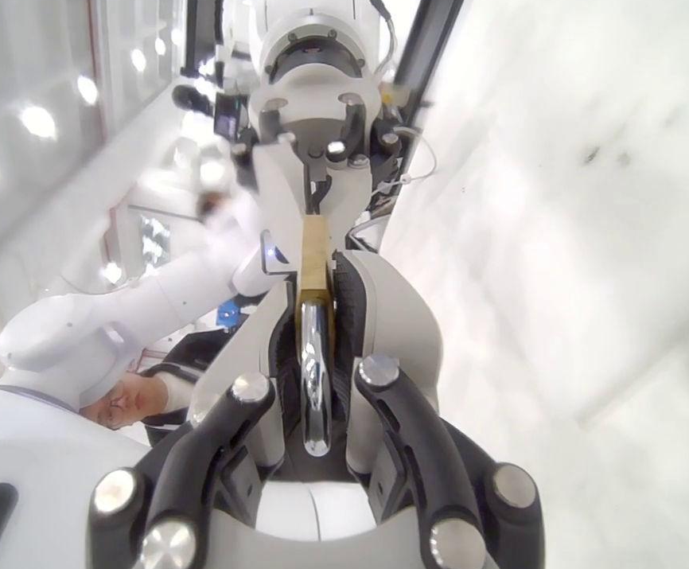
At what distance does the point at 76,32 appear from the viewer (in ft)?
12.554

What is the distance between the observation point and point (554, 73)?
27.4cm

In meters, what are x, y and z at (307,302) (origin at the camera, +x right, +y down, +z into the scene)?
(-0.011, 0.005, 0.103)

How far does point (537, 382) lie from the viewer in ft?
0.791

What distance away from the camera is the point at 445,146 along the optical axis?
44.8cm

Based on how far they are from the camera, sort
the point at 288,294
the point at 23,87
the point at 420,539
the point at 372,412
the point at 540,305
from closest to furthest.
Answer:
the point at 420,539 < the point at 372,412 < the point at 288,294 < the point at 540,305 < the point at 23,87

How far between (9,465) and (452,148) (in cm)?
50.3

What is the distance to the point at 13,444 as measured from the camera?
0.927ft

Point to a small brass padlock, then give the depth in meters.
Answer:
(312,260), 0.112 meters

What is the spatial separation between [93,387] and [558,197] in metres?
0.538

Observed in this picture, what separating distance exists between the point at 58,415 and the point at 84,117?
5.195 m

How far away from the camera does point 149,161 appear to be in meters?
4.913

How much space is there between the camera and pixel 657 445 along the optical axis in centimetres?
16.4

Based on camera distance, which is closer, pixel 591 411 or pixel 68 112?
pixel 591 411

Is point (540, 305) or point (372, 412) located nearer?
point (372, 412)

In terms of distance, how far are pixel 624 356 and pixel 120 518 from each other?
8.47 inches

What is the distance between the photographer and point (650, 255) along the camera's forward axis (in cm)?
18.3

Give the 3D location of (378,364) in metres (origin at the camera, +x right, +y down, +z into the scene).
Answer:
(0.007, 0.018, 0.084)
